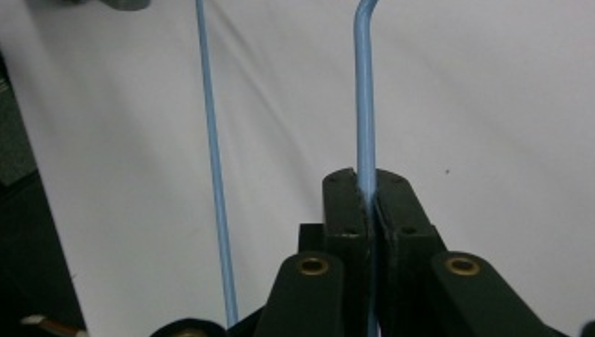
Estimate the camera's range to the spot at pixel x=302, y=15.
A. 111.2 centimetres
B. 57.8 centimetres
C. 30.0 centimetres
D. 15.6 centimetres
C
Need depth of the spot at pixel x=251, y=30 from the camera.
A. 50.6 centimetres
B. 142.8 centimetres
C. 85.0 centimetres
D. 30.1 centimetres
D
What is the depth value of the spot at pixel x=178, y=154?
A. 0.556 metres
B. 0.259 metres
B
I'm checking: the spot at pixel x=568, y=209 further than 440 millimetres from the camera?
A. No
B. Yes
A
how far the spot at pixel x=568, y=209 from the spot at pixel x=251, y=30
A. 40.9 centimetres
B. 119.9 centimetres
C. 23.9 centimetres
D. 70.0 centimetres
C
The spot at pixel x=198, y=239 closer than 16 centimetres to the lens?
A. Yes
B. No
B
